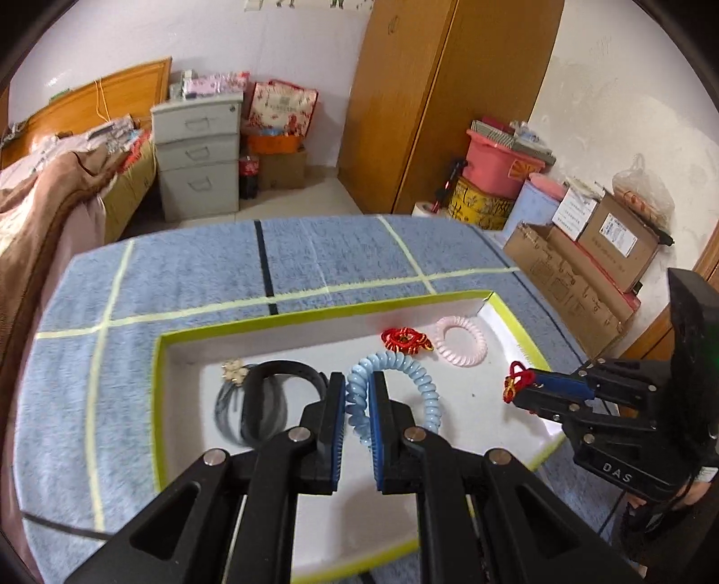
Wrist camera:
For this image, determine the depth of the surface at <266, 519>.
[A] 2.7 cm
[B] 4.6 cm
[B] 4.6 cm
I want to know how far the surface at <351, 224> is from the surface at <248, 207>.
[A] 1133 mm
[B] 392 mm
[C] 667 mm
[A] 1133 mm
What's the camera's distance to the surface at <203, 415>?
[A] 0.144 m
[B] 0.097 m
[A] 0.144 m
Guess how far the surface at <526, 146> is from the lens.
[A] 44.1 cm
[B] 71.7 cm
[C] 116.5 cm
[B] 71.7 cm
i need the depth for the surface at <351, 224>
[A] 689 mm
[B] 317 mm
[B] 317 mm
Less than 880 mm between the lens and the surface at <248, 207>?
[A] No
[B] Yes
[A] No
